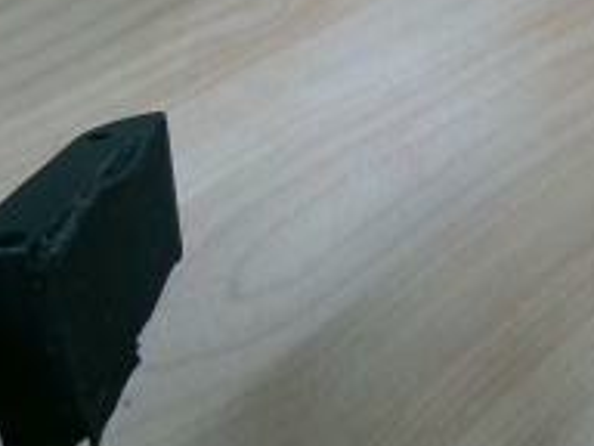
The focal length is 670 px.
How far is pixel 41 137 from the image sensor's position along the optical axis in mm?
153

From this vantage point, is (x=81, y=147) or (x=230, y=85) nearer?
(x=81, y=147)

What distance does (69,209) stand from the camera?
8.0cm

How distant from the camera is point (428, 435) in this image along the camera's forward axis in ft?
0.38

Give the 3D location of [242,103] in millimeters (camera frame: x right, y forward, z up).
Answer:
(-12, 152, 27)

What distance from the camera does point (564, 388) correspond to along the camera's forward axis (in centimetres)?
11.6

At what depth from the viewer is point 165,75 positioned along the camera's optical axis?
158mm

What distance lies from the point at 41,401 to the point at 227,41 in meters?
0.10

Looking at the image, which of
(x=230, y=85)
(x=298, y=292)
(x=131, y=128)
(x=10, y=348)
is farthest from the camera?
(x=230, y=85)

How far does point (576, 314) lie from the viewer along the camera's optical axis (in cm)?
12.2

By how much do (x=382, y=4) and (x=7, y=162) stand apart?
0.306 feet

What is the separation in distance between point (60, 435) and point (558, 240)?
0.309 feet

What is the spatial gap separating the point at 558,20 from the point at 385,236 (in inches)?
2.92

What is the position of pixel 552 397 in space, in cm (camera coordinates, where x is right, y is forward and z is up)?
(4.5, 11.6, -3.1)

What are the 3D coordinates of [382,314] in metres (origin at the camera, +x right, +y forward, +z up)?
(0.016, 0.126, -0.017)

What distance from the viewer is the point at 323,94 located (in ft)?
0.50

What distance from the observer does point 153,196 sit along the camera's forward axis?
99 mm

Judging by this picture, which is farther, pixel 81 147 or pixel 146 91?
pixel 146 91

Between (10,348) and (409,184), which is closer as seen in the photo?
(10,348)

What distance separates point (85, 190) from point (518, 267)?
0.08 m

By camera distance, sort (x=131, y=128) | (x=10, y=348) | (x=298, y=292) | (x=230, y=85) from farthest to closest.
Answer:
(x=230, y=85) > (x=298, y=292) > (x=131, y=128) > (x=10, y=348)

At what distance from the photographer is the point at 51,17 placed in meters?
0.17

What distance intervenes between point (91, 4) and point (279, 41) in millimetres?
50
